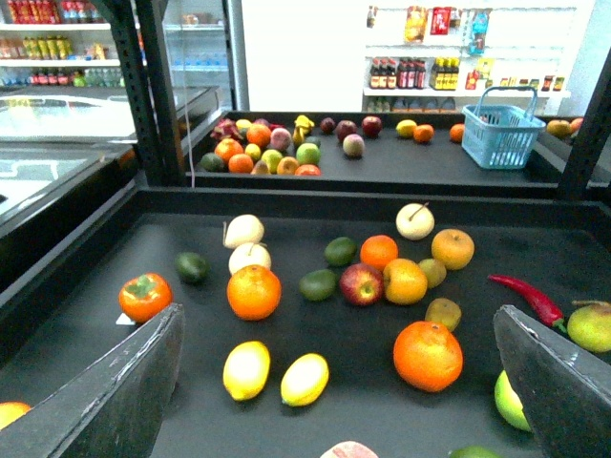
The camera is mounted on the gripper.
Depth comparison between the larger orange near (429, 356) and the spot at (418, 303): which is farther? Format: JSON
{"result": "spot at (418, 303)"}
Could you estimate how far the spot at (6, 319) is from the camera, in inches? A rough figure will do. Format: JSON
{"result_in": 24}
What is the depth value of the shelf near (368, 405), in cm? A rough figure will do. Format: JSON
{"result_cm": 55}
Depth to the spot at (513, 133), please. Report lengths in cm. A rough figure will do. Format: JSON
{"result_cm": 118}
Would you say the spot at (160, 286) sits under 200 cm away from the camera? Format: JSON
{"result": true}
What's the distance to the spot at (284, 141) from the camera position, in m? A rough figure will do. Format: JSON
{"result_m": 1.39}
